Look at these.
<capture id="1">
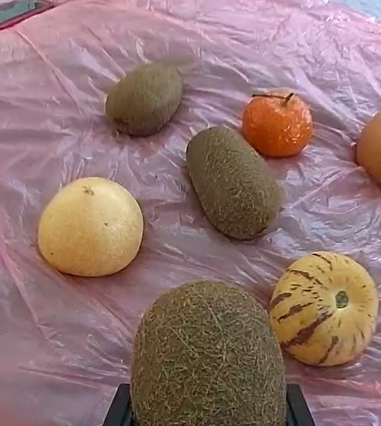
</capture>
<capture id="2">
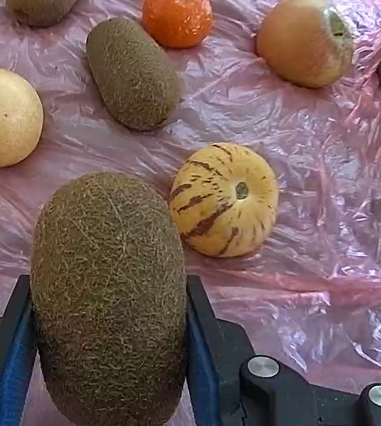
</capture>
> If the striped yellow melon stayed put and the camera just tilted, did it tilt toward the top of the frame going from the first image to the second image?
no
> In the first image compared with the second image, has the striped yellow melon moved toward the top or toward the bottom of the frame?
toward the bottom
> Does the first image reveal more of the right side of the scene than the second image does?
no
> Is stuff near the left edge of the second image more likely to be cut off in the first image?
no
